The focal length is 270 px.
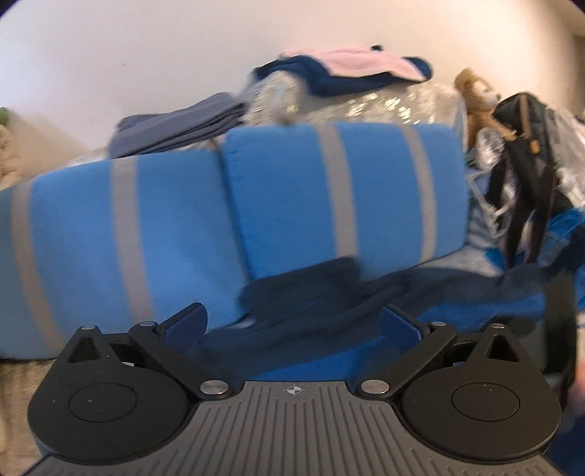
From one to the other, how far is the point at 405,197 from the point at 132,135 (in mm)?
539

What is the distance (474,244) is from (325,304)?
0.426m

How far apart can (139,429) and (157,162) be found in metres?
0.408

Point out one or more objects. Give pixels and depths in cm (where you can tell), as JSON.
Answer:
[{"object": "black bag", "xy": [527, 165]}, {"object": "jacket", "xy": [329, 311], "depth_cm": 39.9}]

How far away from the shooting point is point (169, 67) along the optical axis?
495 millimetres

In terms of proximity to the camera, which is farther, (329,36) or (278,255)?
(329,36)

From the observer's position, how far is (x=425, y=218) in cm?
48.9

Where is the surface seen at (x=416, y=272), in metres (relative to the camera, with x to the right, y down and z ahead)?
(0.223, 0.053, 0.450)

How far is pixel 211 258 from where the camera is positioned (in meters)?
0.398

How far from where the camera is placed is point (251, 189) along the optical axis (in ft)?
1.336

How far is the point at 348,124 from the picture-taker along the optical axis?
45.7 cm

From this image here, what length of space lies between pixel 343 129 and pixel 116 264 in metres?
0.432

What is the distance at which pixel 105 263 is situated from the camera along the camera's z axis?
0.322m

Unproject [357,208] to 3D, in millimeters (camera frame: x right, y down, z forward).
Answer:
(107, -59, 444)

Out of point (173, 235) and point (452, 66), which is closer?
point (173, 235)

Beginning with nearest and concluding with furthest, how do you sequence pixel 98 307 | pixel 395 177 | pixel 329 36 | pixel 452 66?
pixel 98 307, pixel 395 177, pixel 329 36, pixel 452 66

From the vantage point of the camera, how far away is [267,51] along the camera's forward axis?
0.551 meters

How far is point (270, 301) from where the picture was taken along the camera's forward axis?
0.402 meters
